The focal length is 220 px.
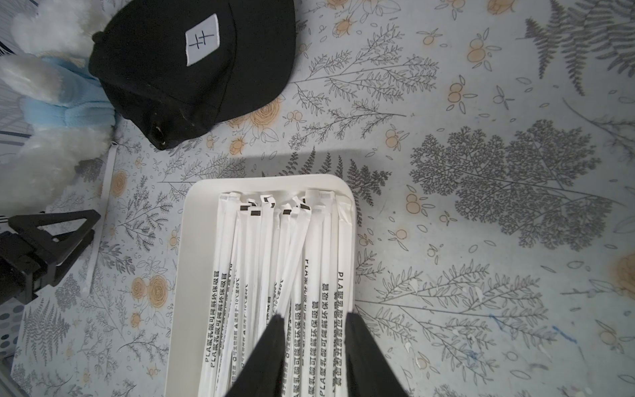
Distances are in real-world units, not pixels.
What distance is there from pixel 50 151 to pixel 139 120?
0.14 metres

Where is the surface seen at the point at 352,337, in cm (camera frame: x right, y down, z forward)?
(1.2, 4.6, 8.1)

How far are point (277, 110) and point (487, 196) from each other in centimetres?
21.8

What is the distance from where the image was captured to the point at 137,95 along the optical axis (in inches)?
11.33

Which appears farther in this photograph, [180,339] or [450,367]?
[180,339]

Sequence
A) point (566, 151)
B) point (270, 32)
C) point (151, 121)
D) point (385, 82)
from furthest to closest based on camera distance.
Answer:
1. point (151, 121)
2. point (270, 32)
3. point (385, 82)
4. point (566, 151)

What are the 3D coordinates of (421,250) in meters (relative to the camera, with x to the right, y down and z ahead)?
(0.088, 0.041, 0.192)

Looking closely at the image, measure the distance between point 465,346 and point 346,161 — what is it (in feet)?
0.56

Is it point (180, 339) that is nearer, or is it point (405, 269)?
point (405, 269)

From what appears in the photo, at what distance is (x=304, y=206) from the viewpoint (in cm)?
22.7

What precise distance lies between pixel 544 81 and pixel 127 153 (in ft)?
1.66

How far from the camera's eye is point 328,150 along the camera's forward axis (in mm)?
232

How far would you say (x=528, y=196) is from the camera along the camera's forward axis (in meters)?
0.17

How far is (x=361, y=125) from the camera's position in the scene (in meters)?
0.22

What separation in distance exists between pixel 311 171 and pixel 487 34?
18.8cm

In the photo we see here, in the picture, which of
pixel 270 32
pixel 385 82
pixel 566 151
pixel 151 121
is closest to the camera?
pixel 566 151

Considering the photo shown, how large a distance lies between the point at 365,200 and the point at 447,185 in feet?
0.23

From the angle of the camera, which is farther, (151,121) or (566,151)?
(151,121)

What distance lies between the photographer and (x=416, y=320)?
0.19 meters

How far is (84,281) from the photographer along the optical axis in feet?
1.17

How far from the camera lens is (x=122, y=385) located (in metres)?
0.30

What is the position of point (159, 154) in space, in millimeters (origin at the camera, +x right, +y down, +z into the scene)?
(-231, -60, 325)

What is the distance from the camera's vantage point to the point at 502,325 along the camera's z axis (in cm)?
16.8
